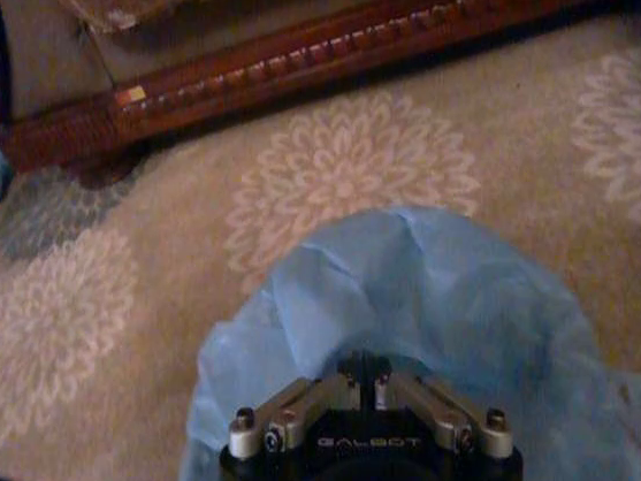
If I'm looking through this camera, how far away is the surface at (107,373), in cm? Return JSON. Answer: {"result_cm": 59.5}
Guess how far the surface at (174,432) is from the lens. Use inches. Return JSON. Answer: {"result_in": 20.2}
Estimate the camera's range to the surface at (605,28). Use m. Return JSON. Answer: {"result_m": 0.718}
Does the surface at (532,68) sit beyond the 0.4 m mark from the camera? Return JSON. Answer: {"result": true}
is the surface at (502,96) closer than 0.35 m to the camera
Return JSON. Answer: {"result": false}
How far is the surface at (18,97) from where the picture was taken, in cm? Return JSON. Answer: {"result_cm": 72.5}
